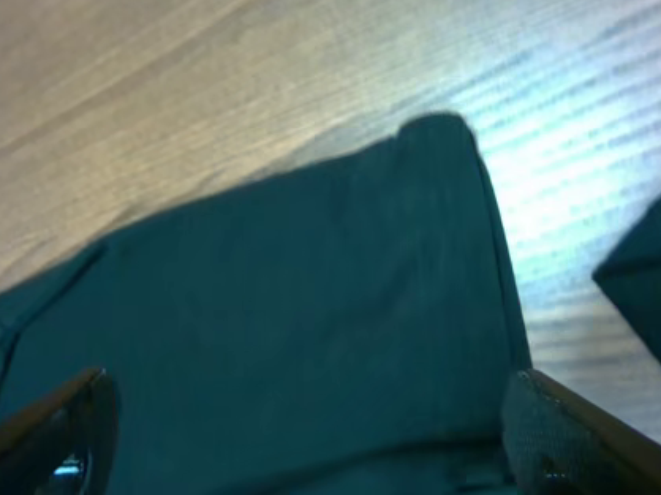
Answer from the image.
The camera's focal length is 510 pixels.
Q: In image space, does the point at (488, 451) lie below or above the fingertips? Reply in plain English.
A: In the image, the point at (488, 451) is below the fingertips.
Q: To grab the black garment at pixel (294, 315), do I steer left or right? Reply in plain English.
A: Left for the black garment at pixel (294, 315).
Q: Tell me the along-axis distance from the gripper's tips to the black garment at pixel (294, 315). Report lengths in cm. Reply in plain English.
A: Roughly 17.6 centimeters.
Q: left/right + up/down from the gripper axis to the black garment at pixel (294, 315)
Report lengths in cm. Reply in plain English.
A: It's 1.0 centimeters left and 11.1 centimeters down in the gripper's frame.
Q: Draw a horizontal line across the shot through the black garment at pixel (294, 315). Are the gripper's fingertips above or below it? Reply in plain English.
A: The gripper's fingertips appear below the black garment at pixel (294, 315) in the shot.
